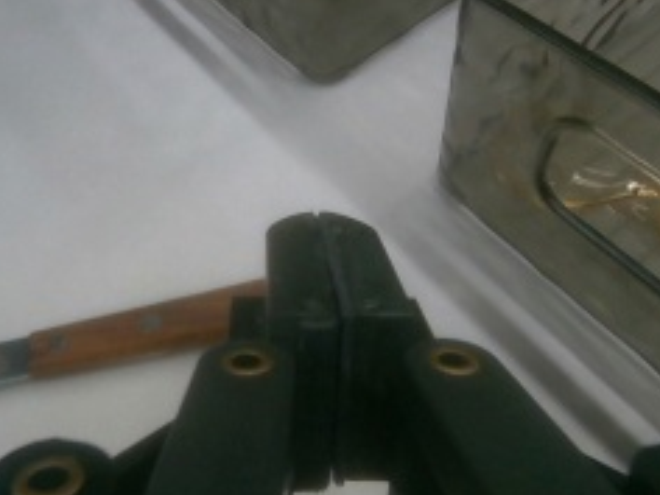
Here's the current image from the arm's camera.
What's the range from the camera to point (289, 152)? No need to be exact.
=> About 0.21 metres
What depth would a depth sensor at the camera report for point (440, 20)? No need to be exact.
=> About 0.23 metres
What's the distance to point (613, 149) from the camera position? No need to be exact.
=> About 0.13 metres
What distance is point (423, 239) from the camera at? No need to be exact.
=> About 0.19 metres
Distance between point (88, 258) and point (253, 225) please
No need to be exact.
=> About 0.05 metres
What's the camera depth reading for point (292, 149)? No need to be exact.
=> About 0.21 metres
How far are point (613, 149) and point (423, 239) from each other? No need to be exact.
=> About 0.07 metres
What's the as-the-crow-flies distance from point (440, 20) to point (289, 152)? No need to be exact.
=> About 0.08 metres
